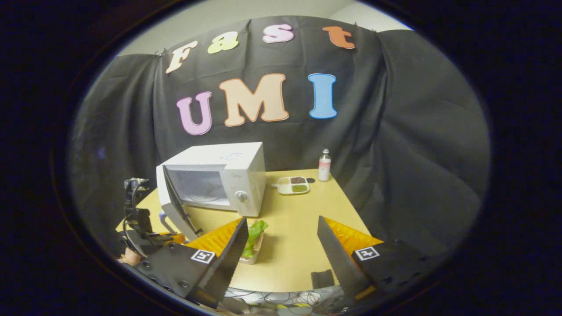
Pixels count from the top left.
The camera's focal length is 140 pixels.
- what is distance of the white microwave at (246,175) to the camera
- 419 mm.
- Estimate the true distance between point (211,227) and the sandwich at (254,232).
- 258 mm.
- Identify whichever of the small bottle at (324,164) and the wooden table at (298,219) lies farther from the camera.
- The small bottle.
